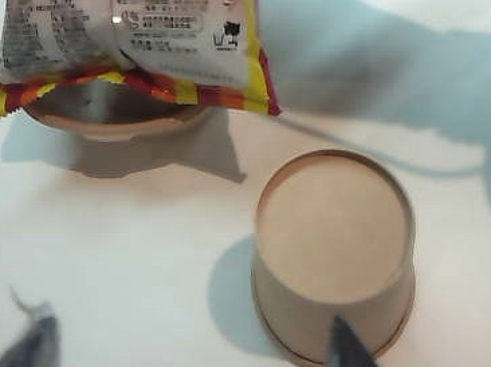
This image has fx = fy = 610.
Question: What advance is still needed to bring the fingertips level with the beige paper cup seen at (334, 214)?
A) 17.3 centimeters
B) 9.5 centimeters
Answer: B) 9.5 centimeters

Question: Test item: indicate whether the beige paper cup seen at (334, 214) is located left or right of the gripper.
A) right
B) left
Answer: A) right

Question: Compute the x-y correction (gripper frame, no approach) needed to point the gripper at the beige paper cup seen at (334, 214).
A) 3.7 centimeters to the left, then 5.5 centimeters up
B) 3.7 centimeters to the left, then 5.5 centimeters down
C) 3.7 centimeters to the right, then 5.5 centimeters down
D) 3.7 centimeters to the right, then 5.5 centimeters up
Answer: C) 3.7 centimeters to the right, then 5.5 centimeters down

